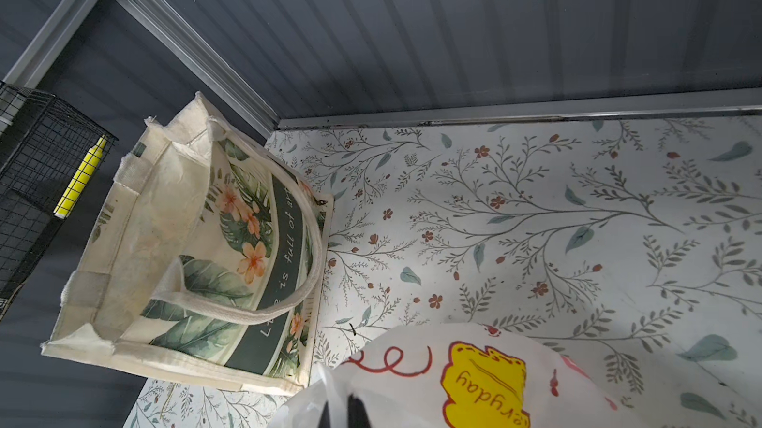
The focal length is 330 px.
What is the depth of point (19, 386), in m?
0.548
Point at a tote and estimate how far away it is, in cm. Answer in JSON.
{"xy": [190, 298], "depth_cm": 26.8}
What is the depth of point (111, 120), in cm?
58.0
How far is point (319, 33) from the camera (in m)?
0.492
